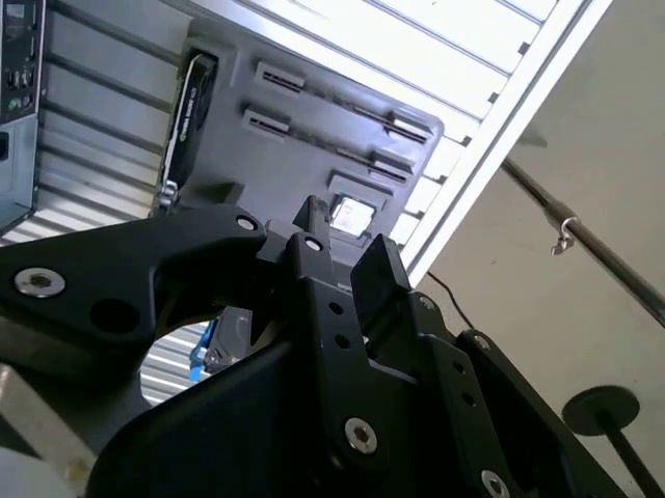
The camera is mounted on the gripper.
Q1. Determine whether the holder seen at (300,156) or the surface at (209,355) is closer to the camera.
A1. surface at (209,355)

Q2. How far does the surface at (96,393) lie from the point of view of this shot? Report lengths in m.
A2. 0.064

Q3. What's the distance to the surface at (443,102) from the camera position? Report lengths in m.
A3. 0.338

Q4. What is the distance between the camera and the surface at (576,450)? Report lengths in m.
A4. 0.086

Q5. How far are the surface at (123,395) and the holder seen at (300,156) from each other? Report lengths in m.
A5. 0.304

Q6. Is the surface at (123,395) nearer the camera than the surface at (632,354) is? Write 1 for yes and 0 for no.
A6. 1

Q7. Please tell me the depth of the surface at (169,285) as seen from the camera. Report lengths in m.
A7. 0.089

